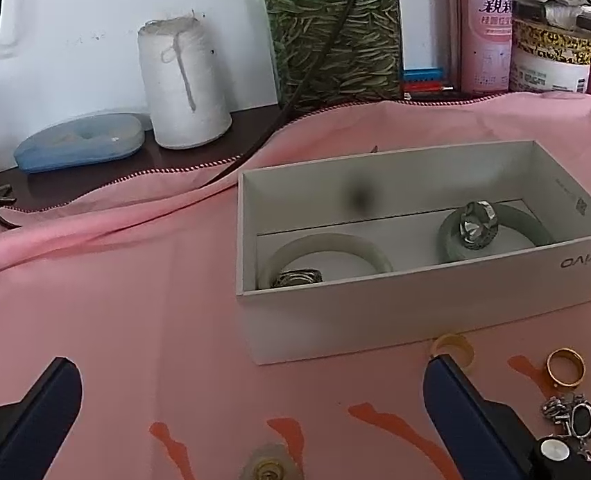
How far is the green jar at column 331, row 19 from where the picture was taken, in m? approx. 0.309 metres
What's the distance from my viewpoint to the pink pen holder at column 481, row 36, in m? approx. 0.353 metres
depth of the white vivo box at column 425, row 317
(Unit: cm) approx. 17.7 centimetres
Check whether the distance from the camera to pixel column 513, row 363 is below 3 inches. no
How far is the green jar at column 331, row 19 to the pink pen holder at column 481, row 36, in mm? approx. 159 millimetres
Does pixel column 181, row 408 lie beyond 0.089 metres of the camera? yes
